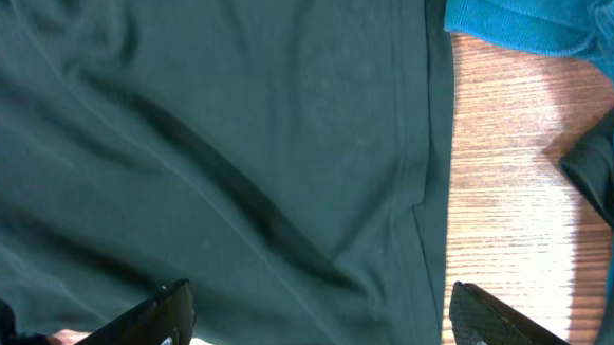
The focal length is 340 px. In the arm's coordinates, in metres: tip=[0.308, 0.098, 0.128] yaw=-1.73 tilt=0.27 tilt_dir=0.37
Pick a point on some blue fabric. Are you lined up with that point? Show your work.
Blue fabric: at (599, 22)
Where the gripper would land: (359, 184)
Error right in the image ≈ 0.113 m
Error up in the image ≈ 0.091 m
Image right, in the arm's axes = (cos(yaw), sin(yaw)) = (cos(-1.73), sin(-1.73)) = (-0.159, -0.987)
Image up, in the arm's axes = (-sin(yaw), cos(yaw)) = (0.987, -0.159)
Move = error right × image right + error up × image up = 0.113 × (-0.159, -0.987) + 0.091 × (0.987, -0.159) = (0.072, -0.126) m
Goal = tip + move = (0.308, 0.098) + (0.072, -0.126) = (0.380, -0.028) m
Length of the move = √(0.072² + (-0.126)²) = 0.145 m
Lined up (within 0.02 m)? 0.145 ≥ 0.02, so no
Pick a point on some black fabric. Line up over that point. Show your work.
Black fabric: at (223, 112)
Where the gripper would land: (359, 184)
Error right in the image ≈ -0.096 m
Error up in the image ≈ 0.046 m
Image right, in the arm's axes = (cos(yaw), sin(yaw)) = (cos(-1.73), sin(-1.73)) = (-0.159, -0.987)
Image up, in the arm's axes = (-sin(yaw), cos(yaw)) = (0.987, -0.159)
Move = error right × image right + error up × image up = -0.096 × (-0.159, -0.987) + 0.046 × (0.987, -0.159) = (0.061, 0.087) m
Goal = tip + move = (0.308, 0.098) + (0.061, 0.087) = (0.369, 0.185) m
Length of the move = √(0.061² + 0.087²) = 0.106 m
Lined up to begin with (within 0.02 m)? 0.106 ≥ 0.02, so no
